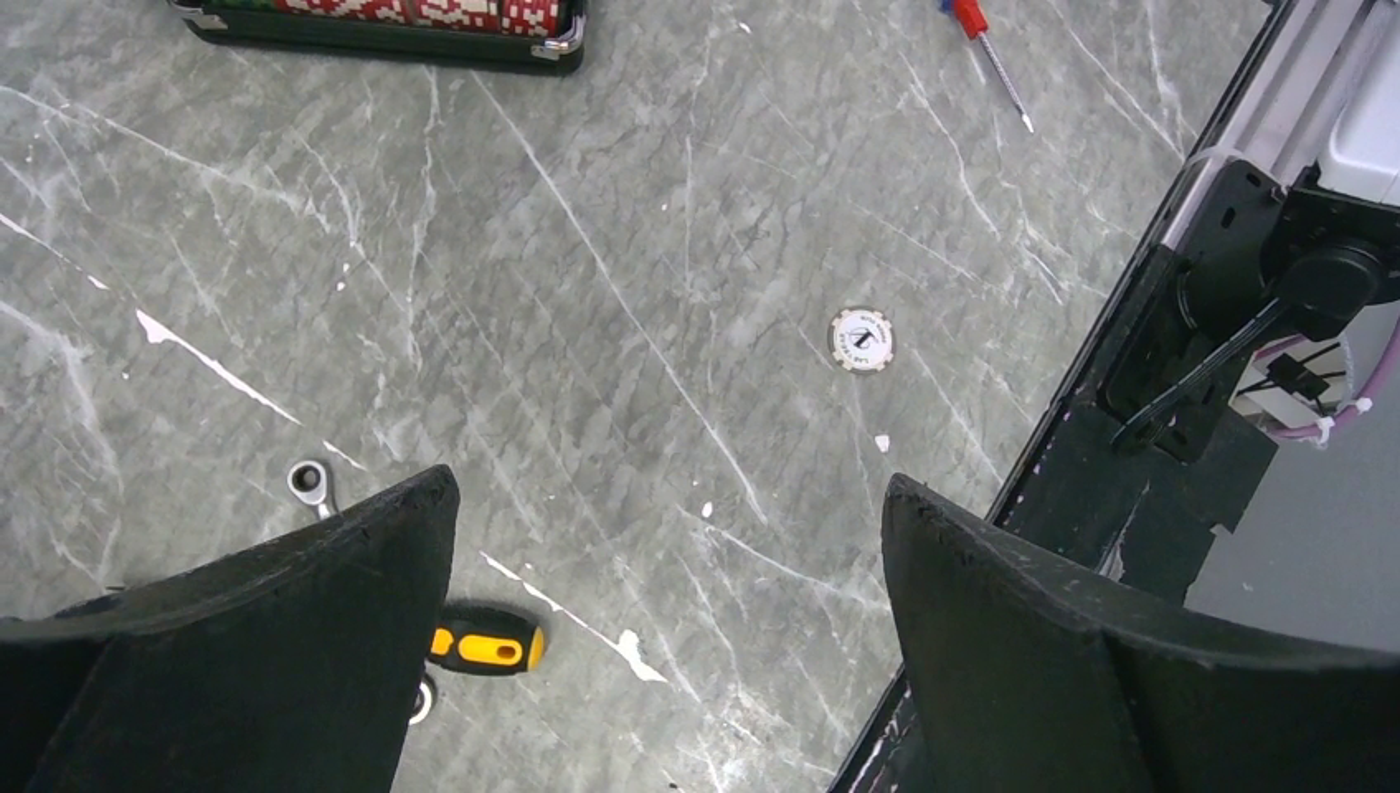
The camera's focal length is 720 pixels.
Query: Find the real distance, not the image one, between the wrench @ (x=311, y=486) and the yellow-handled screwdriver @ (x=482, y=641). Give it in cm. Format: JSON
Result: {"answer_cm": 12.0}
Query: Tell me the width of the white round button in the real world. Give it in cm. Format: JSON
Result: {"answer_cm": 3.8}
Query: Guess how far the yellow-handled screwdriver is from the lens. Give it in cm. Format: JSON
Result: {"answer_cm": 32.8}
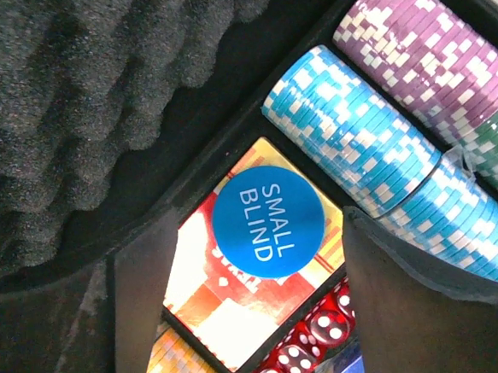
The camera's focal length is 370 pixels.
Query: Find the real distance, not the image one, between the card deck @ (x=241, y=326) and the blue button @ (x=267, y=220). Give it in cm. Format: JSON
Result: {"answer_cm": 5.2}
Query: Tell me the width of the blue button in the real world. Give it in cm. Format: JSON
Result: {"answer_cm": 5.0}
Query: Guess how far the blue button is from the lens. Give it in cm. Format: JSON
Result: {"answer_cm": 16.4}
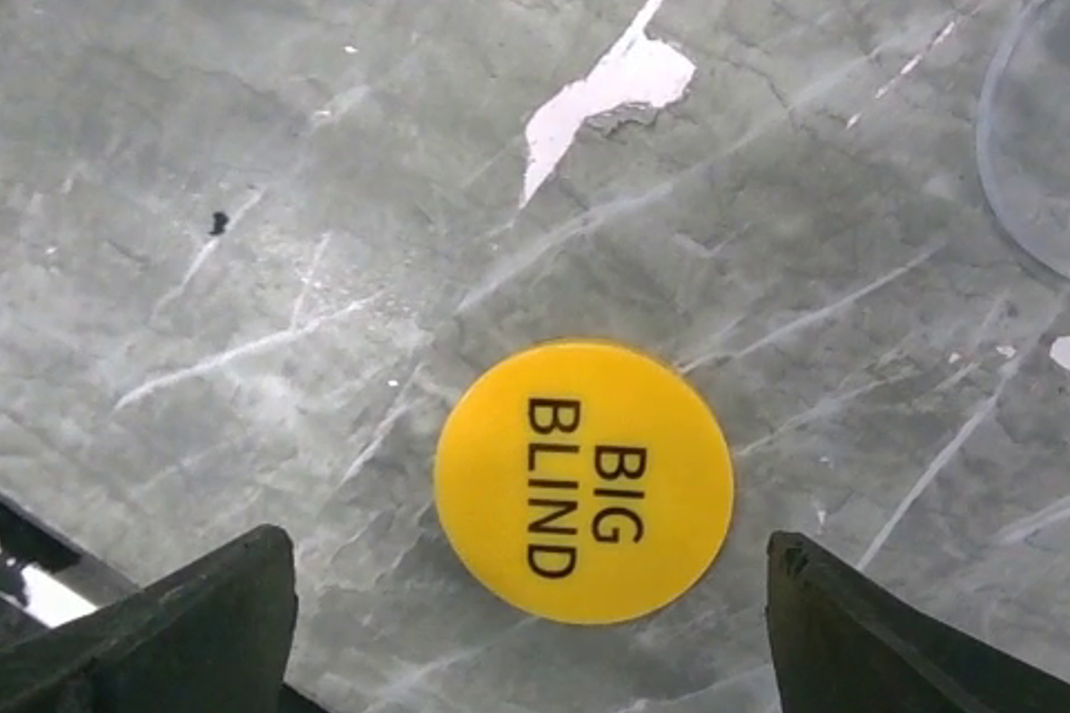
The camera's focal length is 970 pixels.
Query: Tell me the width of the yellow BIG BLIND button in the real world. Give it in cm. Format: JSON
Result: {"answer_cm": 5.0}
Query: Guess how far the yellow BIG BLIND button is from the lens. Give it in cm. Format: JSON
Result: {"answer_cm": 16.0}
